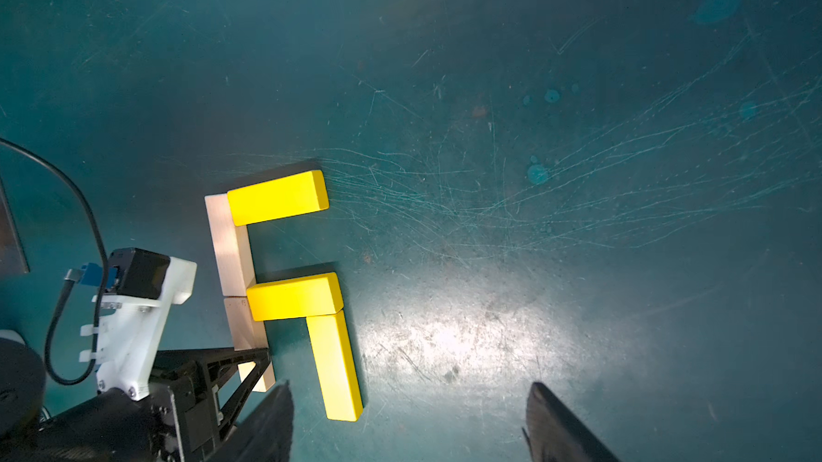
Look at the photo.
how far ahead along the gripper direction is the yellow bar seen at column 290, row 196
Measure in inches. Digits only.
6.8
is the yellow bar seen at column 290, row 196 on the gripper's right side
Nope
